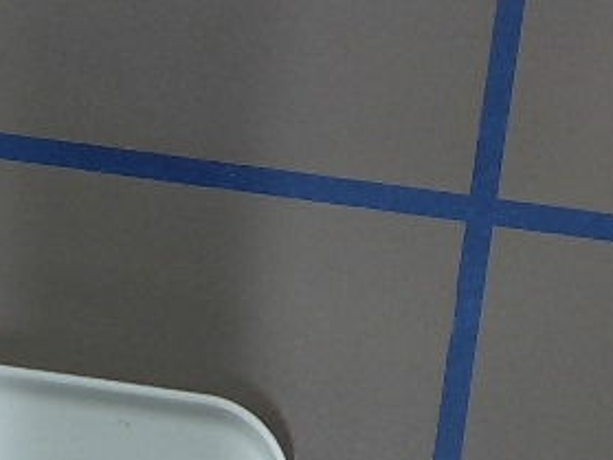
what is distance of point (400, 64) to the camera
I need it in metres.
0.377 metres
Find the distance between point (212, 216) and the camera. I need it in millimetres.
382 millimetres
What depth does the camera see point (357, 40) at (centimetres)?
37.7 centimetres
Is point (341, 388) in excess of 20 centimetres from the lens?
yes
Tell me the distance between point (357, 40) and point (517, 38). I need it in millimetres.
59 millimetres
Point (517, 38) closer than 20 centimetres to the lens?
no
